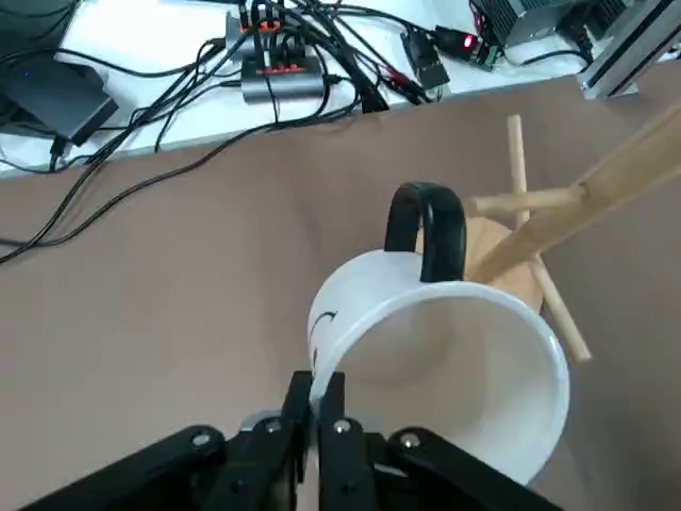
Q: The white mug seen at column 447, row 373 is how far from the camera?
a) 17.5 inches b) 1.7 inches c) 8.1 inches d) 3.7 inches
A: c
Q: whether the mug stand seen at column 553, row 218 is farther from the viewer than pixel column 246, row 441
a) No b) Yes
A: b
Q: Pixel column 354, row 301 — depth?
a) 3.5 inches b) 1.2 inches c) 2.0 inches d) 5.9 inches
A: d
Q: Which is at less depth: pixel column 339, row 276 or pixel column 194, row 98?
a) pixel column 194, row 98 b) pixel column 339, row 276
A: b
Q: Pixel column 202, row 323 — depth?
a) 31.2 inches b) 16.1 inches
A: b
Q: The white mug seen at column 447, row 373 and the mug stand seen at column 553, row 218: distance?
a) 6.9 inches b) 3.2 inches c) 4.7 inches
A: c
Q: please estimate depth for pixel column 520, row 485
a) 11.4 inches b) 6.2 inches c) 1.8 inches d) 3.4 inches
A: d
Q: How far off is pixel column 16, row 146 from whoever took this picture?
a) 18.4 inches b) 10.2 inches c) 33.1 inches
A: a
